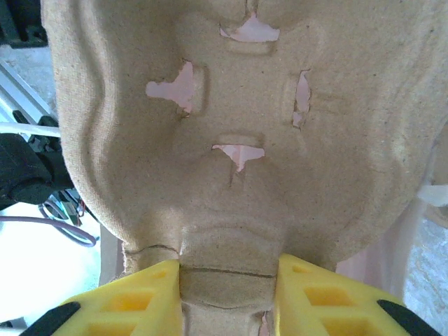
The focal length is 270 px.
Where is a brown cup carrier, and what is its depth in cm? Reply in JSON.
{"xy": [231, 118], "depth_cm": 10.5}
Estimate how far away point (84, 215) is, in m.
0.454
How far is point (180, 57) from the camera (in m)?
0.098
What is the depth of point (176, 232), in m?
0.091
